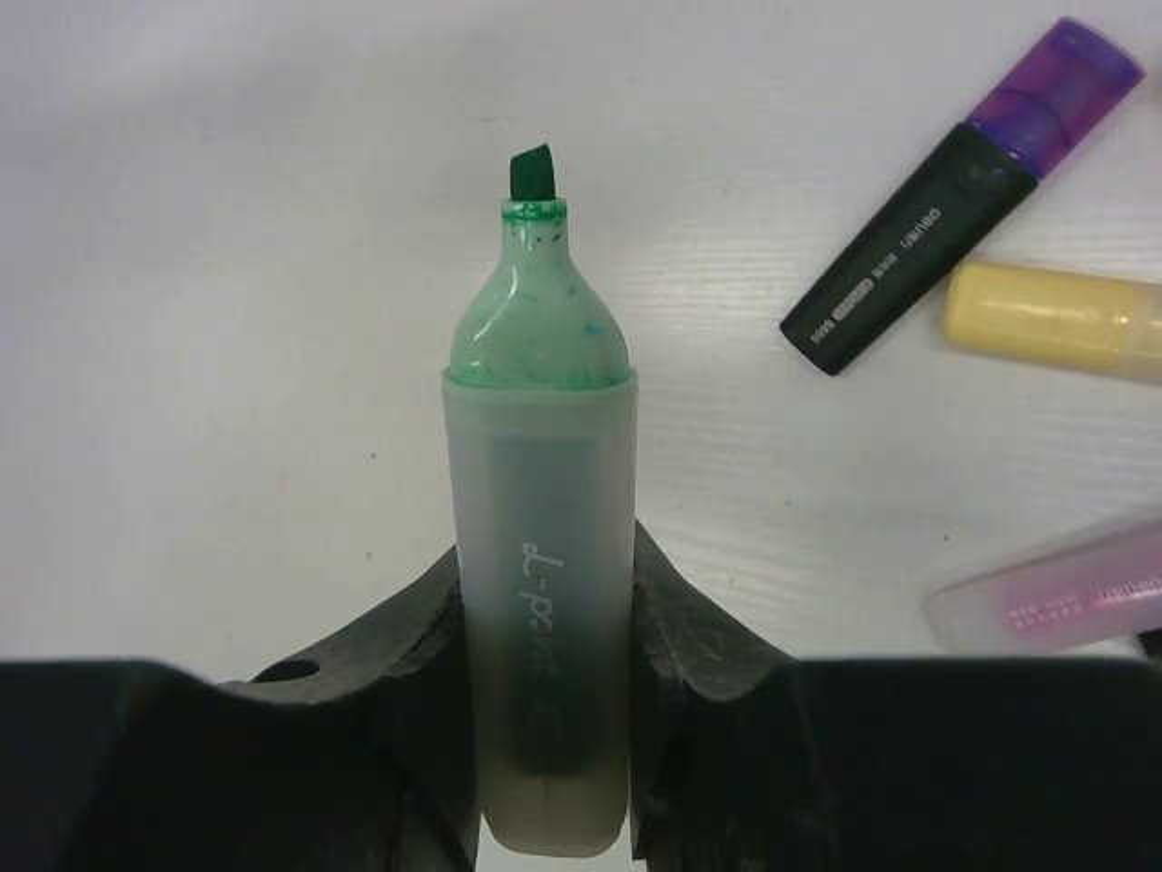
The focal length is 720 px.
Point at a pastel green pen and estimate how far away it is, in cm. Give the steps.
Location: (538, 376)
Edge pixels: (454, 500), (632, 500)
Size in pixels = 632 - 454 = 178 px
Real size ≈ 2.3 cm
Depth = focal length · real size / size in pixels = 720 · 2.3 / 178 = 9.3 cm
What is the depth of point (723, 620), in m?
0.09
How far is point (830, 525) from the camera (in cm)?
23.0
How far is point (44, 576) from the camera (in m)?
0.43
